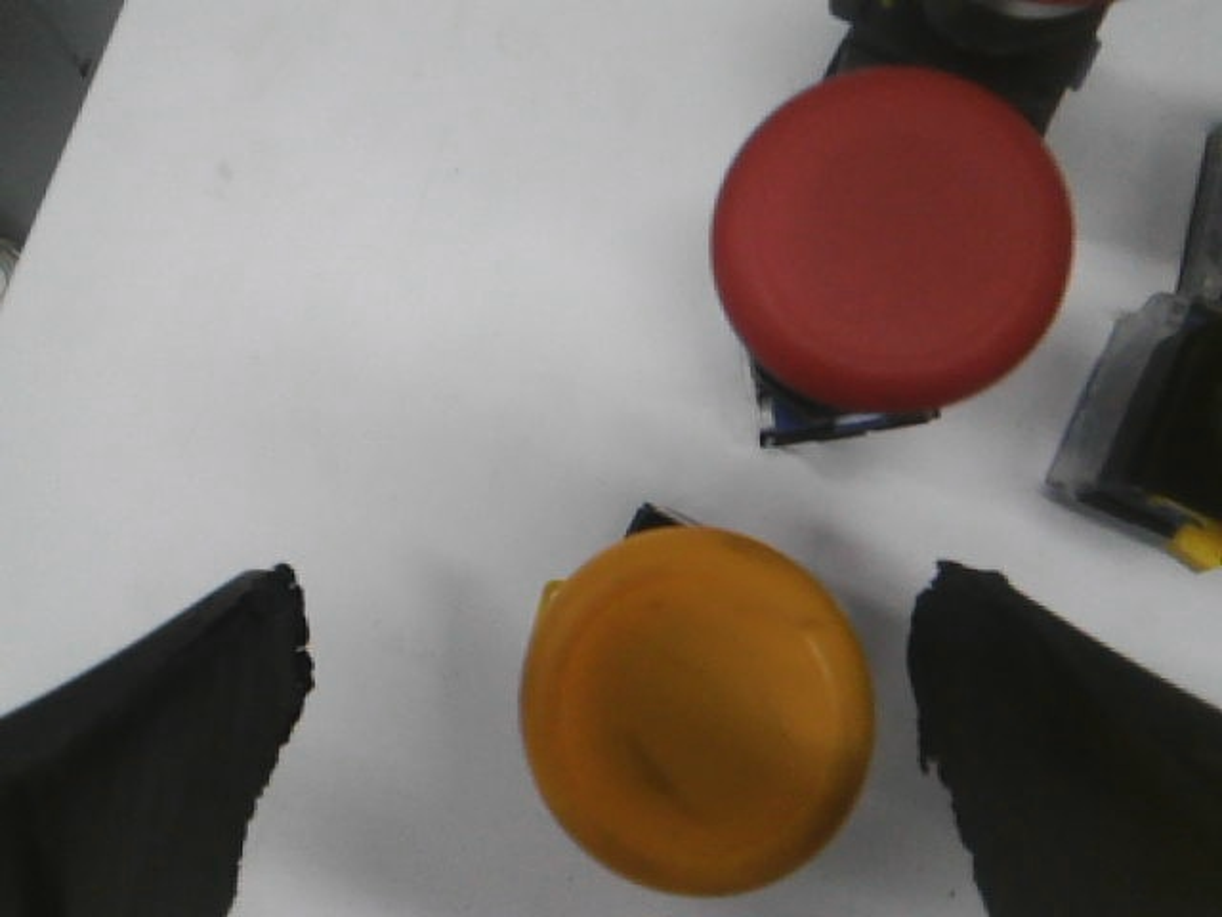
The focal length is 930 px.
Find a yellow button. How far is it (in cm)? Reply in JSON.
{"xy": [697, 707], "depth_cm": 10.0}
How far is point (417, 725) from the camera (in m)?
0.178
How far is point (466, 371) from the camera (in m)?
0.183
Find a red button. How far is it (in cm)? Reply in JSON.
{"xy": [892, 220], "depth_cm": 10.1}
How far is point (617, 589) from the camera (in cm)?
10.2
